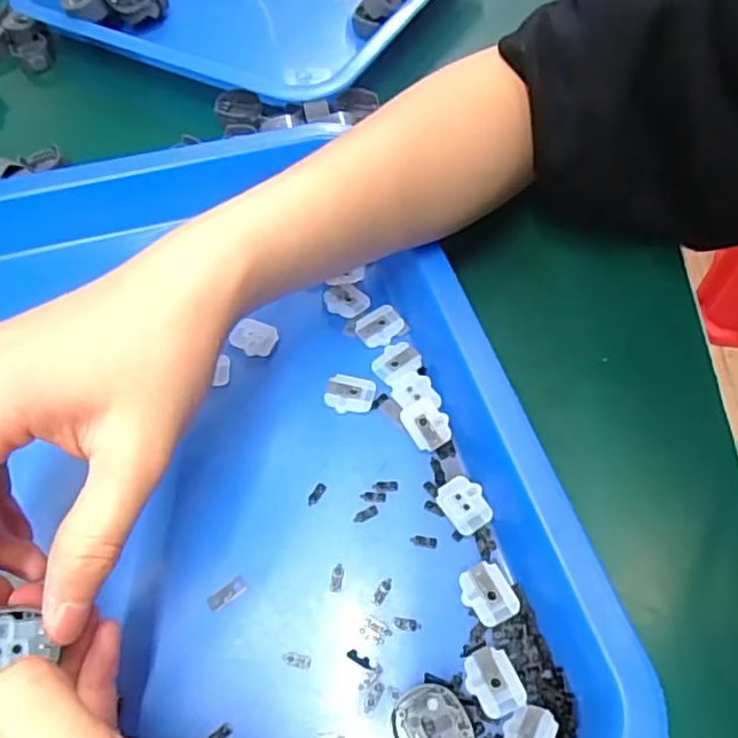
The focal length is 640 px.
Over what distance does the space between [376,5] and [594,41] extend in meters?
0.229

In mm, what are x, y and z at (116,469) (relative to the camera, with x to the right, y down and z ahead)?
(-74, 29, 186)

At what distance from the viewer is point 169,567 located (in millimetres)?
251

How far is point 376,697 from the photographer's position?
0.225m

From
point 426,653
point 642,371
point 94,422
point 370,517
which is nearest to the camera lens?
point 94,422

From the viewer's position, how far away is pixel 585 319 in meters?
0.307

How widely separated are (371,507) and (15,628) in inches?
5.09

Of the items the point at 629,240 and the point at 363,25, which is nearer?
the point at 629,240

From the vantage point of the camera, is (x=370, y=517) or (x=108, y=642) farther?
(x=370, y=517)

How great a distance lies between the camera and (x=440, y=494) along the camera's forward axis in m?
0.257

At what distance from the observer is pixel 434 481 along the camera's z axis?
0.265 metres

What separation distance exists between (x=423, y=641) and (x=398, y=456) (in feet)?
0.241

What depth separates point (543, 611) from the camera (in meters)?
0.235

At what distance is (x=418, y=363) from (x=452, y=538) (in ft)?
0.261

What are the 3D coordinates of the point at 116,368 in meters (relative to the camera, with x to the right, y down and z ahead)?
(-0.074, 0.000, 0.186)

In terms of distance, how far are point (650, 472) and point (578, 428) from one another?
0.112 feet

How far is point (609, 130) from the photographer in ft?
0.840

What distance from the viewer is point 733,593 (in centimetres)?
24.1

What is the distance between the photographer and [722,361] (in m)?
1.117

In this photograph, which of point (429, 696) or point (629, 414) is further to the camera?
point (629, 414)

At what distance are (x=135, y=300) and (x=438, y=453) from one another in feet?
0.449

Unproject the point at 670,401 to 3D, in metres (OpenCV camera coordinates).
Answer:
(0.132, 0.014, 0.280)

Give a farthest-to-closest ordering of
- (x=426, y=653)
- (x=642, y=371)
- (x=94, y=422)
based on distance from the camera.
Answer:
(x=642, y=371), (x=426, y=653), (x=94, y=422)
